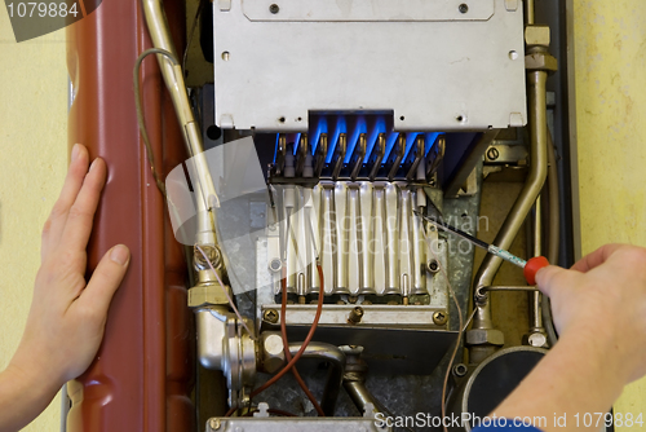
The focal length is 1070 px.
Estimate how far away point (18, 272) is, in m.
1.02
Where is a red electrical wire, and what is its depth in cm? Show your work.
Pixel: (287, 344)
Edges: (286, 274), (319, 415)
Size in the image = sqrt((319 - 286)**2 + (415 - 274)**2) = 145 px
True size ~ 11.1 cm
Distance = focal length * true size / size in the image = 1070 * 11.1 / 145 = 81.9 cm
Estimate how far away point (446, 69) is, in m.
0.82
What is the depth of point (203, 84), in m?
0.99
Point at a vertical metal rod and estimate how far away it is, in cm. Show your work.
Pixel: (522, 198)
Edges: (481, 327), (545, 74)
Size in the image = sqrt((545 - 481)**2 + (327 - 74)**2) = 261 px
True size ~ 22.7 cm
Distance = focal length * true size / size in the image = 1070 * 22.7 / 261 = 93.1 cm
